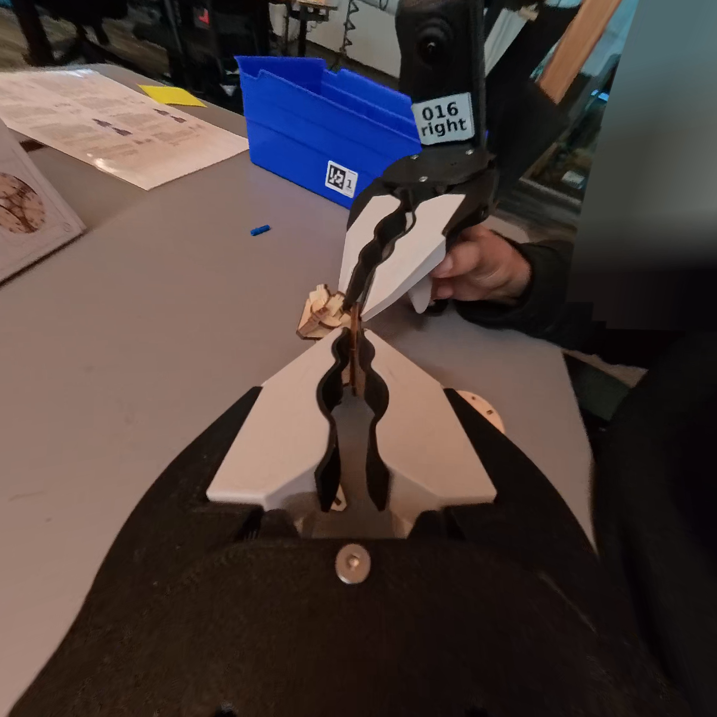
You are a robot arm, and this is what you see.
1. Does the surface at (317, 497) lie beyond 2 inches of the camera?
yep
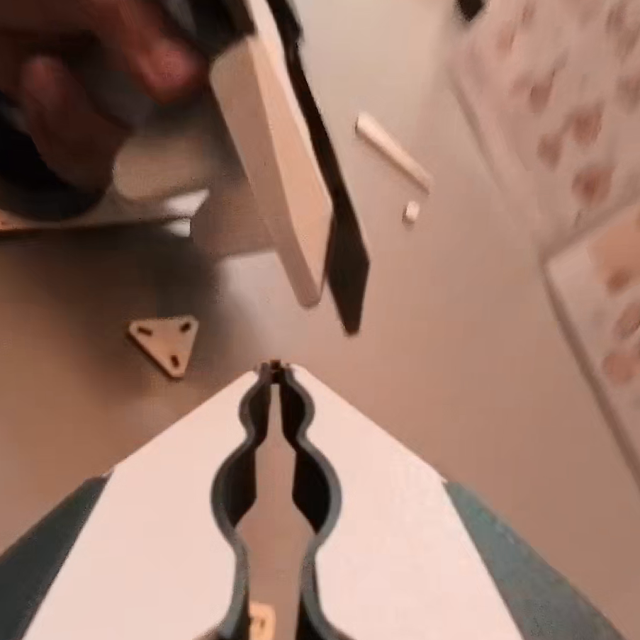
2. Does the surface at (262, 208) lie beyond 4.4 inches of the camera?
yep
